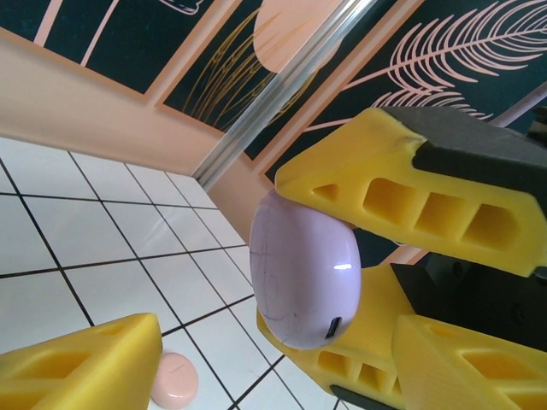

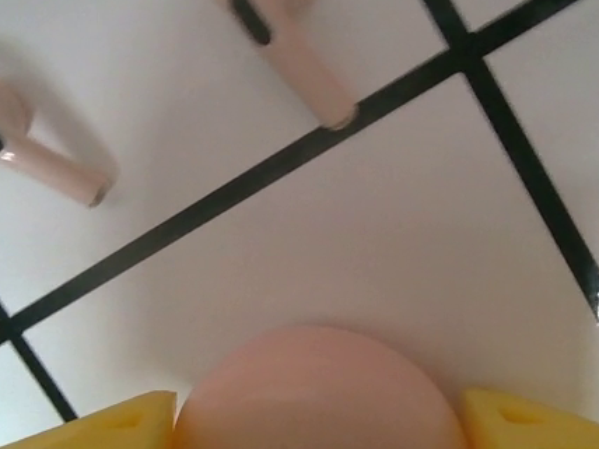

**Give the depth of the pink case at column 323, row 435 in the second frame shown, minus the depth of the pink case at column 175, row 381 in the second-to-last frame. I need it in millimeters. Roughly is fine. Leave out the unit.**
-222

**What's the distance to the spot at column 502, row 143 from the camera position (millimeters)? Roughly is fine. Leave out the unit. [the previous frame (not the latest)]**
78

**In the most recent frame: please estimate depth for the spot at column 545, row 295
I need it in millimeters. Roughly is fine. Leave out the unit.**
87

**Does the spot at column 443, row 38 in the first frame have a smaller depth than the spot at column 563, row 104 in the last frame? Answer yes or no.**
no

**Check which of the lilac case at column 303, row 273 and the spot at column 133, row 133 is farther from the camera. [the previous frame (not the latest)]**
spot at column 133, row 133

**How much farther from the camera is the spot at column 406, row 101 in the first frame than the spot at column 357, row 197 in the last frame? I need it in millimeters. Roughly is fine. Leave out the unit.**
564

